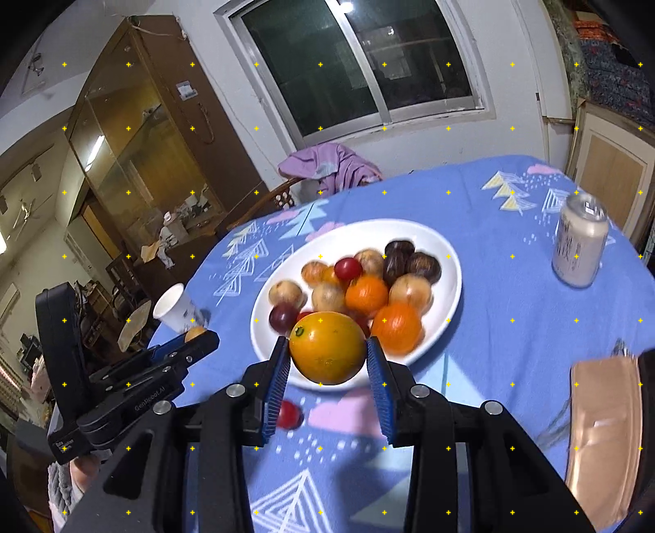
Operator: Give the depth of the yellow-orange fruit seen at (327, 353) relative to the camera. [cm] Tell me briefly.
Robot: 10.6 centimeters.
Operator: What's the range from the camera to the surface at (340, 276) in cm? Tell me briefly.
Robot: The depth is 27.8 centimeters.
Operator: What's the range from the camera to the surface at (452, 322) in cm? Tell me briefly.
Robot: Estimated at 23.3 centimeters.
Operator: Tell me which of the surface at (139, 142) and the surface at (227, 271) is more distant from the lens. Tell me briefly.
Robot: I'd go with the surface at (139, 142).
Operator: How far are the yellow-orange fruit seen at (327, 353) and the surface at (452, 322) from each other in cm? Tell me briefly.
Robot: ~17.8 centimeters
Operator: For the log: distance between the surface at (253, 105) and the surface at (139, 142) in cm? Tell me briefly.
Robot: About 71.5 centimeters.
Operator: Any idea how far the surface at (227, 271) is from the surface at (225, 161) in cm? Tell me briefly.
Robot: Just about 92.8 centimeters.
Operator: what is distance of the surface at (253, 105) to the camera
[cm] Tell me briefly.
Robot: 110.3 centimeters.
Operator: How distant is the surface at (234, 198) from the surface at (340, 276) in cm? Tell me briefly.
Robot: 114.6 centimeters
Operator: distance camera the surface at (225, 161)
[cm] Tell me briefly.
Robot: I'd say 114.4 centimeters.
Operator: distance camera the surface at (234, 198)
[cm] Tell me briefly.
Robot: Close to 121.2 centimeters.
